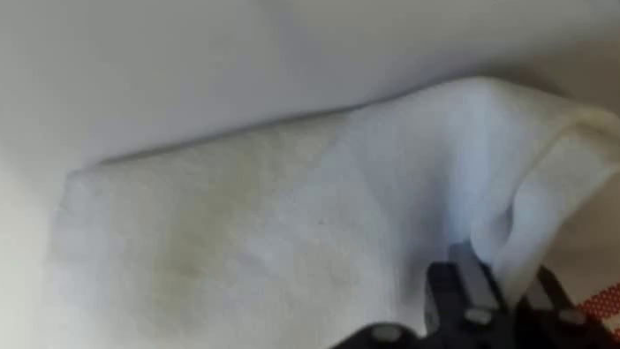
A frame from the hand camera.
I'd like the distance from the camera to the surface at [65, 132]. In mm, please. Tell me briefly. 189 millimeters, roughly.
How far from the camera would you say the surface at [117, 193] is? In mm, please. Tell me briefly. Somewhere near 184 millimeters.
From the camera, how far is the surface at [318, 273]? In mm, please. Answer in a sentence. I'd estimate 173 millimeters.
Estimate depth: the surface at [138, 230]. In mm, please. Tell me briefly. 180 millimeters.
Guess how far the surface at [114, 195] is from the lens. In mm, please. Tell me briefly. Estimated at 184 millimeters.
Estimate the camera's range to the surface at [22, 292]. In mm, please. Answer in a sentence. I'd say 193 millimeters.
